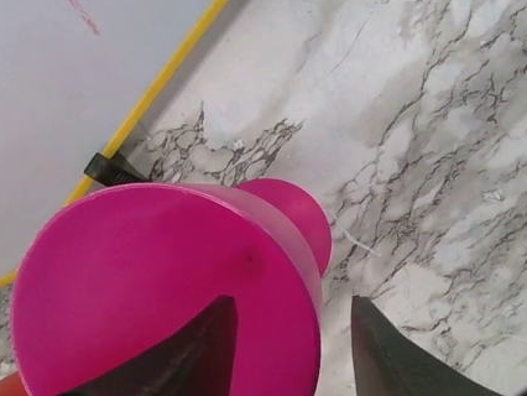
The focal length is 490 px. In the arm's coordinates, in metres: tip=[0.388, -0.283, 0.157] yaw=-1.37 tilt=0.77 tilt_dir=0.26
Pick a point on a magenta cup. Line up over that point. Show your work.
Magenta cup: at (134, 258)
Spot straight below the gripper: (318, 253)
Offset right in the image ≈ -0.055 m
Offset up in the image ≈ 0.013 m
Image right, in the arm's axes = (cos(yaw), sin(yaw)) = (cos(-1.37), sin(-1.37)) = (0.199, -0.980)
Image up, in the arm's axes = (-sin(yaw), cos(yaw)) = (0.980, 0.199)
Move = offset right × image right + offset up × image up = -0.055 × (0.199, -0.980) + 0.013 × (0.980, 0.199) = (0.002, 0.056) m
Target = tip + move = (0.388, -0.283) + (0.002, 0.056) = (0.390, -0.227) m
Distance to move = √(0.002² + 0.056²) = 0.056 m
Lined up already (within 0.02 m)? 0.056 ≥ 0.02, so no
